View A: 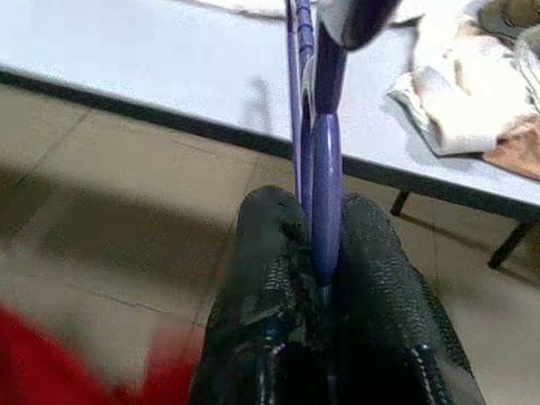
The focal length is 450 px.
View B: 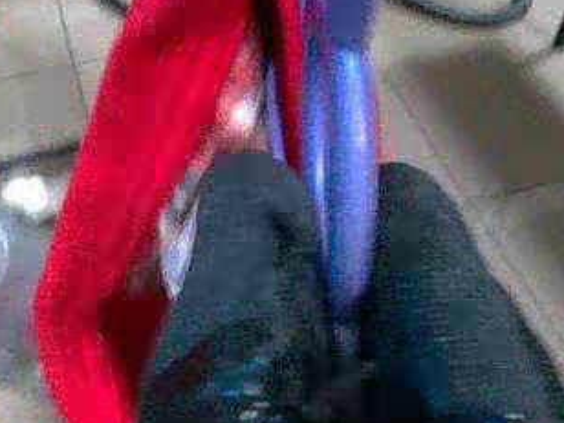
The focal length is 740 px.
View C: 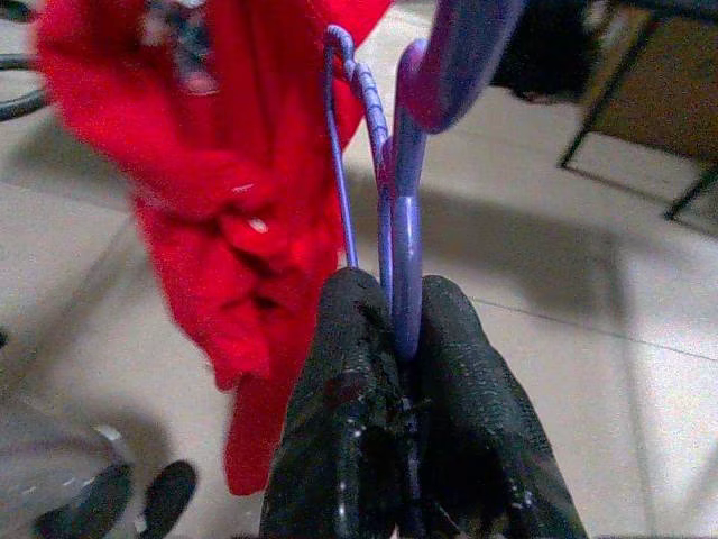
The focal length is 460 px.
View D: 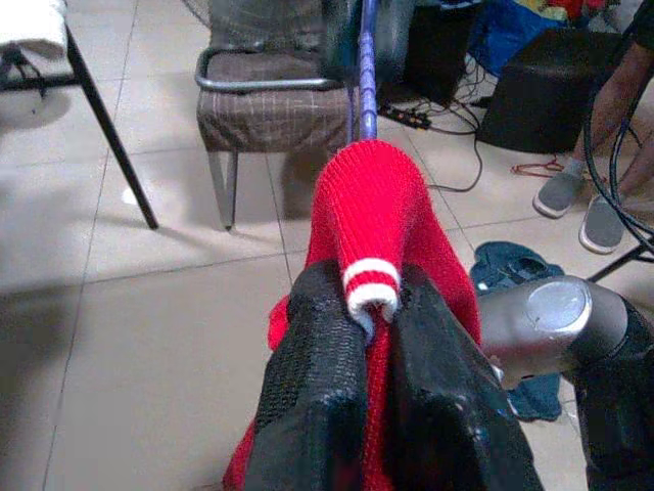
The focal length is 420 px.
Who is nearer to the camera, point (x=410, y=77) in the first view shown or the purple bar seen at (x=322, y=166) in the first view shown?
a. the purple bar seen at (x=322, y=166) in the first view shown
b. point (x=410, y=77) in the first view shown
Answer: a
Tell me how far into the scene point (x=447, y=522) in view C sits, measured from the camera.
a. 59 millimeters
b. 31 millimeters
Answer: a
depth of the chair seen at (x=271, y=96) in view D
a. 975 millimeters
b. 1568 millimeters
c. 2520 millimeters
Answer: a
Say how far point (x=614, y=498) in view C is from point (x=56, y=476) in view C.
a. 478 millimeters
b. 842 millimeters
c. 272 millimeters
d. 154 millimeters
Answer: b
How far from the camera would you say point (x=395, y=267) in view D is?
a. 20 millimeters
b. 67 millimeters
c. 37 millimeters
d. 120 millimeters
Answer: b
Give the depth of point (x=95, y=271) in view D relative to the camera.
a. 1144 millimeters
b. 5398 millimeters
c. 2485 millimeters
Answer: a
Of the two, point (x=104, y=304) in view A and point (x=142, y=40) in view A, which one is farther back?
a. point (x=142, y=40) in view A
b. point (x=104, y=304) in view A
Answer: b
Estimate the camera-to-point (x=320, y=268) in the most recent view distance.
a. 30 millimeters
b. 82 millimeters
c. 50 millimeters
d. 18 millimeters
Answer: b
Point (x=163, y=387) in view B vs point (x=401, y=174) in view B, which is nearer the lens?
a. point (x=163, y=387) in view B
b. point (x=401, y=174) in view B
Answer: a
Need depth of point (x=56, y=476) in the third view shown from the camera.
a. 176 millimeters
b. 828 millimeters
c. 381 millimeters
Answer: c
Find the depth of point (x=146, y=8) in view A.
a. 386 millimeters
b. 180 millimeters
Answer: a
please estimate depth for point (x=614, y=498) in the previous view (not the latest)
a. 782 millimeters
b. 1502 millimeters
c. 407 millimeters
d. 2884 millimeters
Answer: a
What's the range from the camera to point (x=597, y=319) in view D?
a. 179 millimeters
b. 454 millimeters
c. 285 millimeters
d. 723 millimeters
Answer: c
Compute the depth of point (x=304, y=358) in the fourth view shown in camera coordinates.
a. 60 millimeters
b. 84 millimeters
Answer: a
